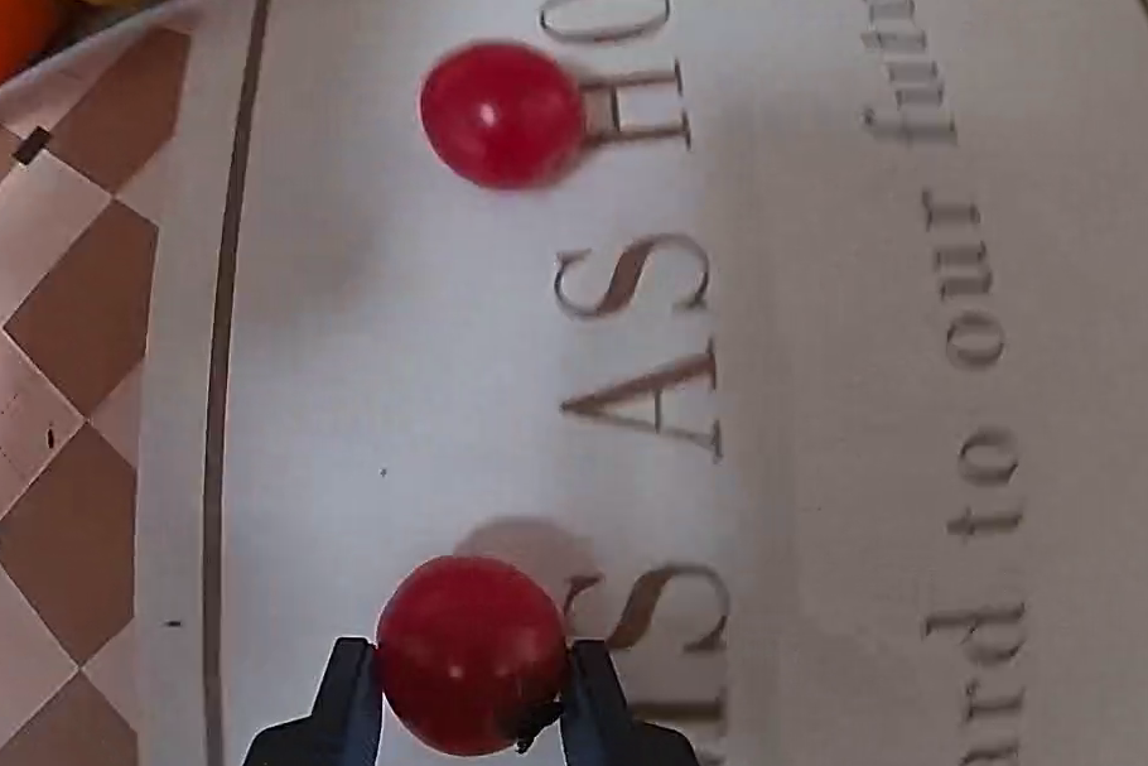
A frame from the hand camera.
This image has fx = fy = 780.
* **object width the red fruit @ (469, 640) (inches):** 1.1
